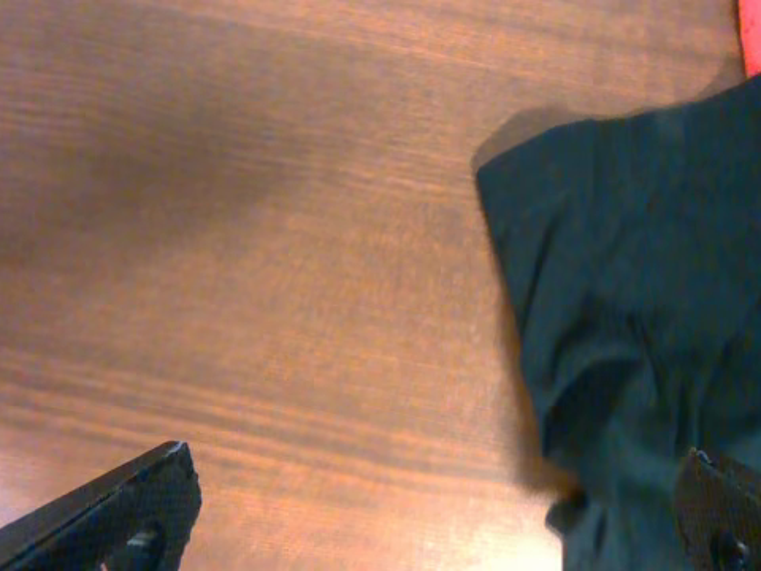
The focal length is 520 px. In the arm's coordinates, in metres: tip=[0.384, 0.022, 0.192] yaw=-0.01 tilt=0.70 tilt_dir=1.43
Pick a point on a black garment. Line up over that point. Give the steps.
Black garment: pixel (728, 284)
Going straight down, the gripper lands at: (398, 440)
Gap right in the image ≈ 0.202 m
Gap up in the image ≈ 0.093 m
Image right, in the arm's axes = (cos(yaw), sin(yaw)) = (cos(-0.01), sin(-0.01)) = (1.000, -0.010)
Image up, in the arm's axes = (-sin(yaw), cos(yaw)) = (0.010, 1.000)
Move = gap right * image right + gap up * image up = 0.202 * (1.000, -0.010) + 0.093 * (0.010, 1.000) = (0.203, 0.091) m
New position = tip + move = (0.384, 0.022) + (0.203, 0.091) = (0.587, 0.113) m
Length of the move = sqrt(0.203^2 + 0.091^2) = 0.222 m
Already lined up (within 0.02 m)? 0.222 >= 0.02, so no
